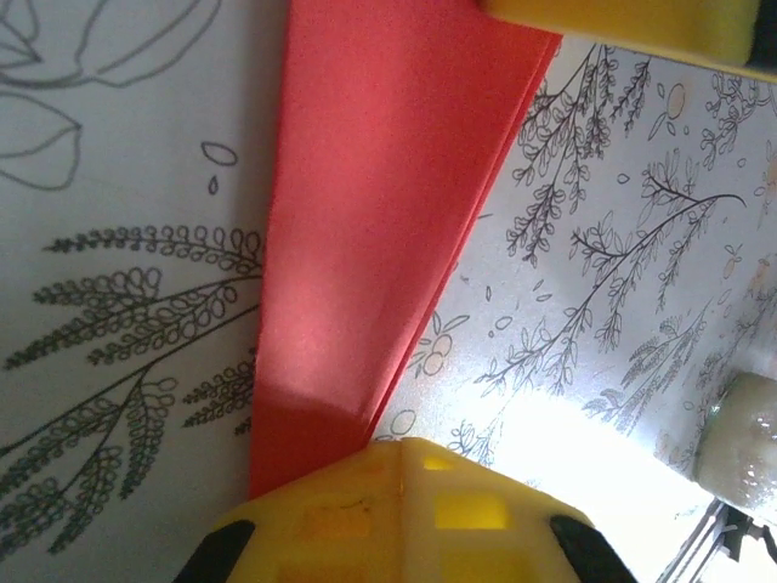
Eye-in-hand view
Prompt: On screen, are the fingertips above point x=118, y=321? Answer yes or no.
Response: No

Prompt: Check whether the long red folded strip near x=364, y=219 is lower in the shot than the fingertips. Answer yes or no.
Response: No

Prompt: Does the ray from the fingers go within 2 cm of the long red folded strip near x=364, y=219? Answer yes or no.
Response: No

